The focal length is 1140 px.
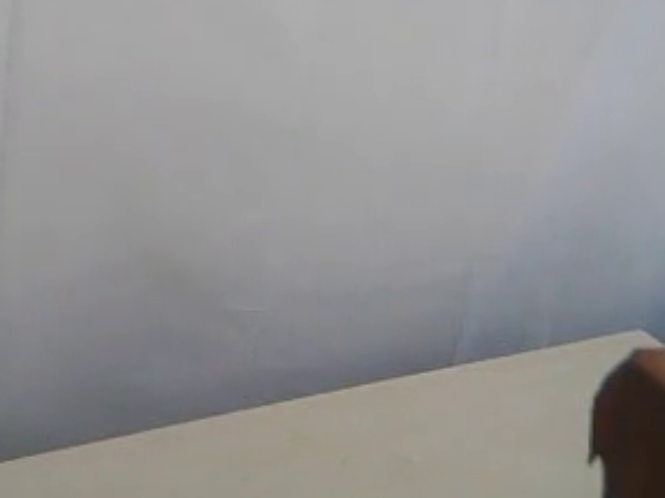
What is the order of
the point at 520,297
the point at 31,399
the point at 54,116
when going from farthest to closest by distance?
the point at 520,297 → the point at 31,399 → the point at 54,116

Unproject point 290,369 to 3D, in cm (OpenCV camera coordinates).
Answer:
(-3.4, 9.6, 93.8)

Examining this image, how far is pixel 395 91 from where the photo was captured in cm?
85.5

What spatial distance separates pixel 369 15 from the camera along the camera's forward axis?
813 millimetres

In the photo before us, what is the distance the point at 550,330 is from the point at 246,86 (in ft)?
1.32

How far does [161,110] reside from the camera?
0.77 m

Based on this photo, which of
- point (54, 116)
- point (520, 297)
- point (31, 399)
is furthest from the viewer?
point (520, 297)

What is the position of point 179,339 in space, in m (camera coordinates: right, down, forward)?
(-0.116, 0.068, 0.871)

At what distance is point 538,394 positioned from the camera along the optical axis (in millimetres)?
888

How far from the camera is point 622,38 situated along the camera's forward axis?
0.93 meters

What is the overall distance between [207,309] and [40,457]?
19.4 cm

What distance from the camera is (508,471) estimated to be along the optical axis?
79.5cm

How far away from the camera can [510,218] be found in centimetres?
96.8

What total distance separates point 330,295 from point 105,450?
249mm

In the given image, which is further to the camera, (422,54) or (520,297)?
(520,297)

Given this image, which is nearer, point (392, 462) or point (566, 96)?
point (392, 462)

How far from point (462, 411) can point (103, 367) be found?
0.866 feet

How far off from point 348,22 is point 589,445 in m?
0.34

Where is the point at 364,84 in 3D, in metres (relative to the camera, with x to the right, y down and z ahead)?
(0.024, -0.121, 0.840)

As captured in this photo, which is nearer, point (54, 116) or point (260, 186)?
point (54, 116)

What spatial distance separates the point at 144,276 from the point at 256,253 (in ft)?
0.29

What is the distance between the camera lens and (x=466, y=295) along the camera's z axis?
3.240ft

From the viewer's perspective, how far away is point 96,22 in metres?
0.72
